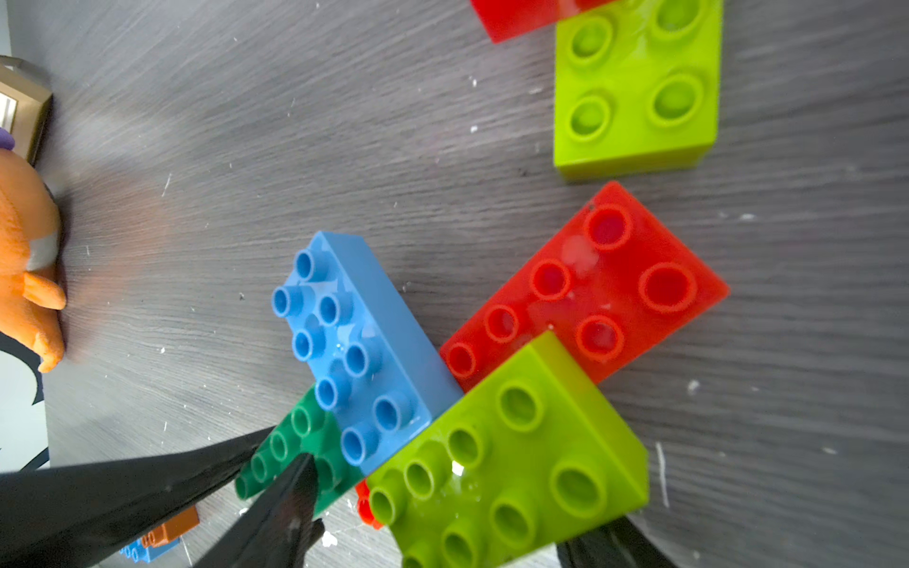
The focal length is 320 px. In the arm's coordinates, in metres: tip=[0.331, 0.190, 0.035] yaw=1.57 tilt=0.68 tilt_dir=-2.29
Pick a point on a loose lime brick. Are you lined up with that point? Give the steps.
Loose lime brick: at (634, 93)
Where the gripper would land if lowered vertically: (439, 467)
Offset right in the picture ≈ 0.048 m
Offset up in the picture ≈ 0.092 m
Picture right, in the arm's axes = (cos(yaw), sin(yaw)) = (cos(1.57), sin(1.57)) = (0.001, 1.000)
Picture up, in the arm's axes = (-sin(yaw), cos(yaw)) = (-1.000, 0.001)
Move = offset right × picture right + offset up × picture up = 0.048 × (0.001, 1.000) + 0.092 × (-1.000, 0.001) = (-0.092, 0.048) m
New position = tip + move = (0.331, 0.190) + (-0.092, 0.048) = (0.239, 0.238) m
Length of the move = √((-0.092)² + 0.048²) = 0.104 m
Lined up (within 0.02 m)? 0.104 ≥ 0.02, so no
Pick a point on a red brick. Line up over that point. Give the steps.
Red brick: at (590, 290)
Where the gripper would land if lowered vertically: (439, 467)
Offset right in the picture ≈ 0.040 m
Offset up in the picture ≈ 0.050 m
Picture right, in the arm's axes = (cos(yaw), sin(yaw)) = (cos(1.57), sin(1.57)) = (0.001, 1.000)
Picture up, in the arm's axes = (-sin(yaw), cos(yaw)) = (-1.000, 0.001)
Move = offset right × picture right + offset up × picture up = 0.040 × (0.001, 1.000) + 0.050 × (-1.000, 0.001) = (-0.050, 0.040) m
New position = tip + move = (0.331, 0.190) + (-0.050, 0.040) = (0.281, 0.230) m
Length of the move = √((-0.050)² + 0.040²) = 0.064 m
Already lined up (within 0.02 m)? 0.064 ≥ 0.02, so no
